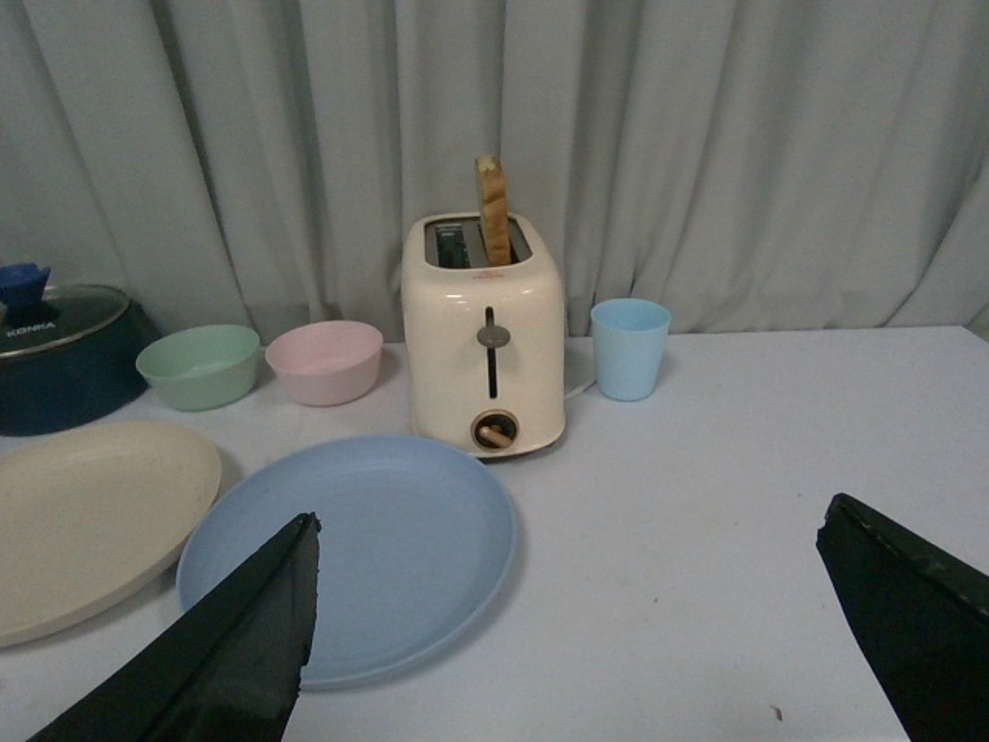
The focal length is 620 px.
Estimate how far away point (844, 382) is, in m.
0.635
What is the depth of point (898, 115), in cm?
59.0
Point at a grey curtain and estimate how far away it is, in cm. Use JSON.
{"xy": [744, 156], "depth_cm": 60.7}
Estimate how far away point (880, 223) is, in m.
0.654
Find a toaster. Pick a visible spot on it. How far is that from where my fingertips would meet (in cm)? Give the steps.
Where the fingertips would meet: at (543, 516), depth ≈ 10.0 cm
Toaster: at (482, 364), depth ≈ 47.5 cm
Forward = object depth - fingertip depth = 47.5 - 10.0 = 37.5 cm
Right of the fingertips ≈ -1.8 cm
Down from the fingertips ≈ -3.4 cm
Total distance = √(forward² + right² + down²) = √(37.5² + (-1.8)² + (-3.4)²) = 37.7 cm
